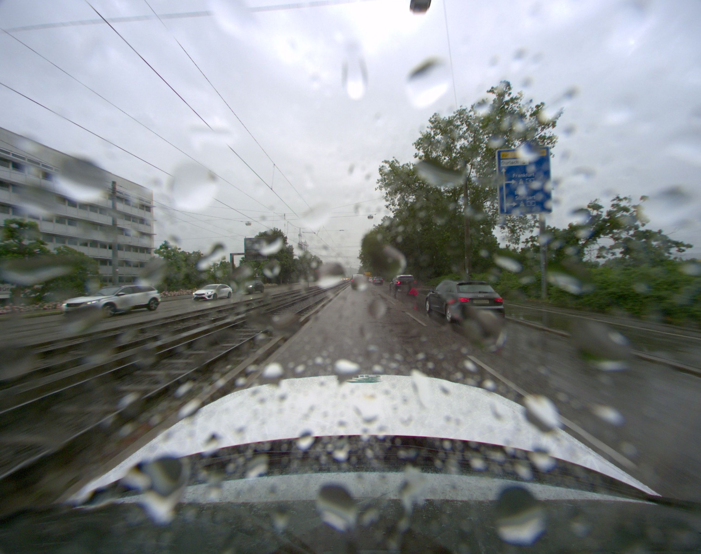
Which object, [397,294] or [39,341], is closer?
[39,341]

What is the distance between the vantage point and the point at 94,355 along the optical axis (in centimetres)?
587

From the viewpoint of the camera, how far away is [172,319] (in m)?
11.4

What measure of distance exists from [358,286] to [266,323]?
21481mm

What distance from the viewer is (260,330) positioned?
8.62 meters

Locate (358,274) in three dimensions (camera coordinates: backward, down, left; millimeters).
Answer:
(-31413, -57, -376)

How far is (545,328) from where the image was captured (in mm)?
7369

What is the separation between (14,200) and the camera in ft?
130

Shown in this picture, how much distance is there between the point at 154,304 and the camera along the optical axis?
16.4 metres

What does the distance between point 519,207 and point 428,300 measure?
7.42m

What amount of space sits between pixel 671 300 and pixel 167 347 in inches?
561

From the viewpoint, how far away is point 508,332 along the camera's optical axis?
7.22 m

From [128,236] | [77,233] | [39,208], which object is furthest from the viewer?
[128,236]

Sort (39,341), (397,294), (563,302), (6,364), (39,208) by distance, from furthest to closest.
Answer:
(39,208) > (397,294) > (563,302) > (39,341) > (6,364)

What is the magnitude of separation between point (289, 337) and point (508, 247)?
94.0 feet

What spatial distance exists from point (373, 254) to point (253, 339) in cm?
7068

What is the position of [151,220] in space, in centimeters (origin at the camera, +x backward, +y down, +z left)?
(-6502, -1347, 5059)

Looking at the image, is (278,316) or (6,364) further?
(278,316)

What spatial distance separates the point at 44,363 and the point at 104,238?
65854mm

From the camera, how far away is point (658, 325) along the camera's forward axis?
696 centimetres

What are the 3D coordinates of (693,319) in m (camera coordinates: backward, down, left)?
(-7.44, 1.22, -9.60)

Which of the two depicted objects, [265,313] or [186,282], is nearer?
[265,313]

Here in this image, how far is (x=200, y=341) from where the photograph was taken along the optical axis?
710 cm
